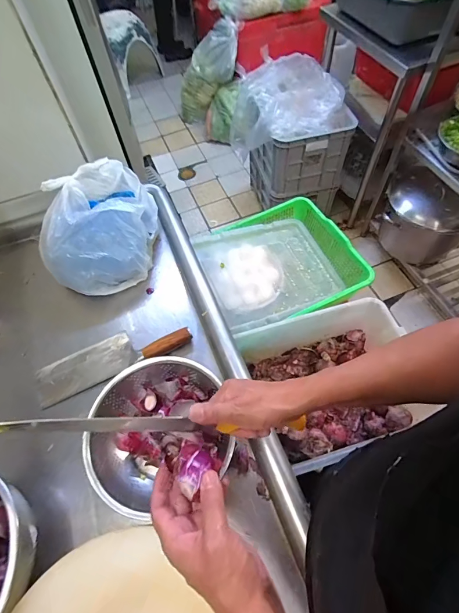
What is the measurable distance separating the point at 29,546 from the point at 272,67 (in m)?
1.90

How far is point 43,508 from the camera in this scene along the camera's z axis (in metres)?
0.56

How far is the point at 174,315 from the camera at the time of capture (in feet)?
2.33

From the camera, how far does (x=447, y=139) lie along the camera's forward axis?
1177 millimetres

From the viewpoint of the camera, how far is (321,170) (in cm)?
156.9

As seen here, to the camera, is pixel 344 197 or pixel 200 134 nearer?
pixel 344 197

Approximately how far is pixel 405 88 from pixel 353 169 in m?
0.62

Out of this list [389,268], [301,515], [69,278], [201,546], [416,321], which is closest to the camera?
[201,546]

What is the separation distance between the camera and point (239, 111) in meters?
1.67

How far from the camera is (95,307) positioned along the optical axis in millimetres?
718

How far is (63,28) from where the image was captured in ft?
2.49

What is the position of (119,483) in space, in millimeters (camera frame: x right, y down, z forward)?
(-169, 271, 504)

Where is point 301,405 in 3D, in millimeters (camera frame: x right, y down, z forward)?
(83, 114, 381)

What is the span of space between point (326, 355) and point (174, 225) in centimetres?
50.6

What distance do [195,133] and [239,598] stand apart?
2799 millimetres

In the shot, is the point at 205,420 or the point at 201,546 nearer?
the point at 201,546

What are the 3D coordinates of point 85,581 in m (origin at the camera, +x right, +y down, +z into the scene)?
(-0.181, 0.345, 0.412)

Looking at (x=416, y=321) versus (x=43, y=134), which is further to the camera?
(x=416, y=321)

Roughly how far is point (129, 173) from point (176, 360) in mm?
489

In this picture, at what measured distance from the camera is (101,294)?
713 mm

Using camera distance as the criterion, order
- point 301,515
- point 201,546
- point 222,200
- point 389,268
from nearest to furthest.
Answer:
point 201,546 < point 301,515 < point 389,268 < point 222,200

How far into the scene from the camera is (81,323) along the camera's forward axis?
70.1 centimetres

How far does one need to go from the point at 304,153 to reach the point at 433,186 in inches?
22.40
